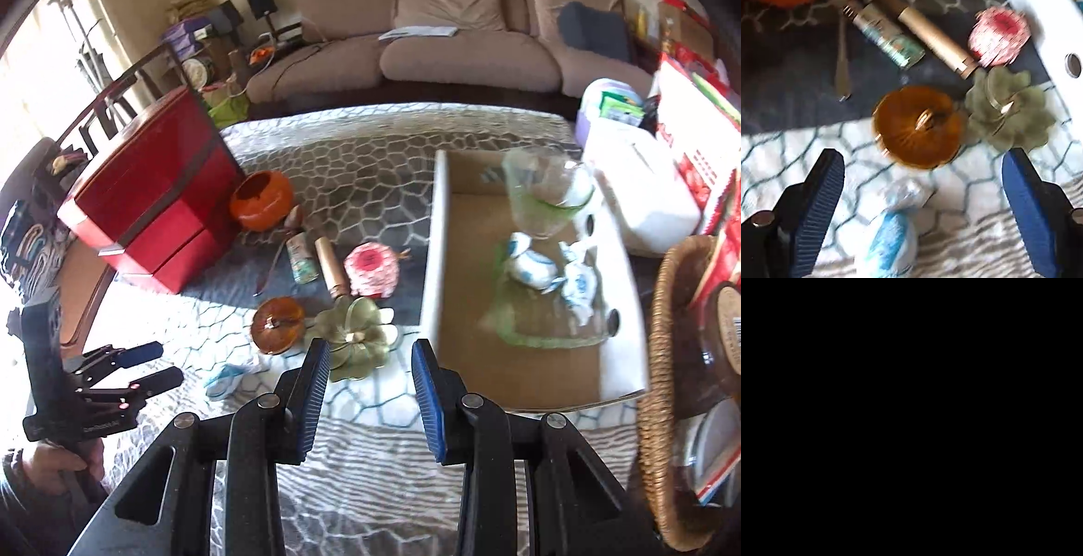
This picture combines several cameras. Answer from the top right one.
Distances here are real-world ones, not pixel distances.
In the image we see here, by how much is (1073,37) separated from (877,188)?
0.681 ft

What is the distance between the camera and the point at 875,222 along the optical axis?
18.9 cm

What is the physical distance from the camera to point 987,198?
0.228 m

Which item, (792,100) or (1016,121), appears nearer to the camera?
(792,100)

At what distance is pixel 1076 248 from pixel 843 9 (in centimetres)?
25.2

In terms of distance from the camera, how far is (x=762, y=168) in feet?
0.654

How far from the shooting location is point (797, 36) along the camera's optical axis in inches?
9.51

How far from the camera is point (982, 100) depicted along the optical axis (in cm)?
25.5

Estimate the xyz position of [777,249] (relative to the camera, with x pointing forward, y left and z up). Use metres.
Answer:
(0.075, 0.035, -0.030)

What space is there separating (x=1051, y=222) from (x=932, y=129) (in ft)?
0.491

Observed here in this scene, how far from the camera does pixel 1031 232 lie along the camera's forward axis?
0.089m

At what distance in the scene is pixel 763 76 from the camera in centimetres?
22.2

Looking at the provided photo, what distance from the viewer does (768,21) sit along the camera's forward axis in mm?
240

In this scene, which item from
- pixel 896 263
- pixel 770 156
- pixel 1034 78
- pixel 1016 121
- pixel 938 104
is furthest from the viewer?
pixel 1034 78

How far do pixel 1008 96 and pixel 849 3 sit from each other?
0.161 m

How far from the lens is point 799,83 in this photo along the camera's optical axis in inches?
8.97

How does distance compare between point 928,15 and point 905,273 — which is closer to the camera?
point 905,273

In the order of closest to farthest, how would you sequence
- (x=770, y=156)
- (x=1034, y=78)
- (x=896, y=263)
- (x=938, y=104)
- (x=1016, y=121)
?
(x=896, y=263) < (x=770, y=156) < (x=938, y=104) < (x=1016, y=121) < (x=1034, y=78)

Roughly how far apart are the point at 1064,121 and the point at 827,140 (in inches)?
8.12

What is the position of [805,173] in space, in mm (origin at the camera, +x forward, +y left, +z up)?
(206, 71, -25)

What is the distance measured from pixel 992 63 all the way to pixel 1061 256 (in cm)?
21.8

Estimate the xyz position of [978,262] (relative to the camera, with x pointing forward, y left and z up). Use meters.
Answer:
(0.208, -0.045, -0.089)

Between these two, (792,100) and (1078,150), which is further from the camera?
(1078,150)
